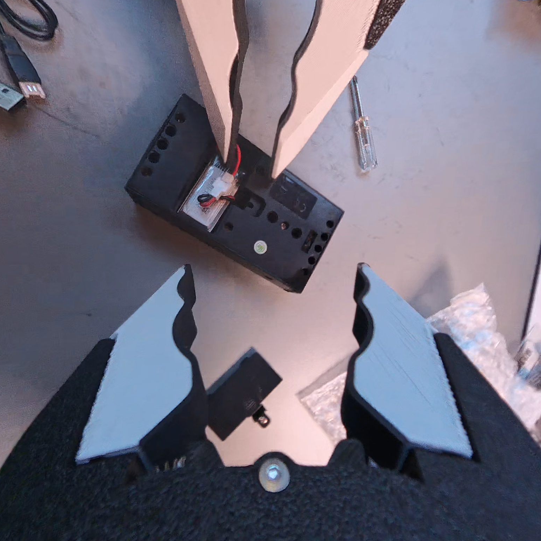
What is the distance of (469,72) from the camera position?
0.229m

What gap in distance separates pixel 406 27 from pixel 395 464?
273mm

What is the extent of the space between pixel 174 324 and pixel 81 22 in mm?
171

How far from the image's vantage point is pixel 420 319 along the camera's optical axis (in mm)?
94

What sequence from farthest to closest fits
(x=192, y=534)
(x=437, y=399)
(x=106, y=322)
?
(x=106, y=322), (x=437, y=399), (x=192, y=534)

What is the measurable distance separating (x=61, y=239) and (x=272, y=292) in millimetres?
118

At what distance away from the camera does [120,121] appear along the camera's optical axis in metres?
0.162

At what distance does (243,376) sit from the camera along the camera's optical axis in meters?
0.169

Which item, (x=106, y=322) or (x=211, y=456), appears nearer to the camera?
(x=211, y=456)

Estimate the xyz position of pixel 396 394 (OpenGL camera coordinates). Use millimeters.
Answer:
(32, -32, -68)

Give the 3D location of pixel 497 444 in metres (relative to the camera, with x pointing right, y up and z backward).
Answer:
(0.049, -0.038, -0.056)

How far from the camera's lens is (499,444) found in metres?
0.056

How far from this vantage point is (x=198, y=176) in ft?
0.492

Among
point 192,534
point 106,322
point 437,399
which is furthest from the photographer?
point 106,322

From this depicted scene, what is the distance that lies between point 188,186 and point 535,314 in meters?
0.302

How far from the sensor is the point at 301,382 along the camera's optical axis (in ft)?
0.608

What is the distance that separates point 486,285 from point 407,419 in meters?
0.226

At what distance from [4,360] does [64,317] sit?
0.034 metres

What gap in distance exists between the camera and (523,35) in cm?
24.5

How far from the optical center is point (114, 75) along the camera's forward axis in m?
0.162

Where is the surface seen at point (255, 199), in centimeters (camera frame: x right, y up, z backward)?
(-0.8, 3.7, -15.8)
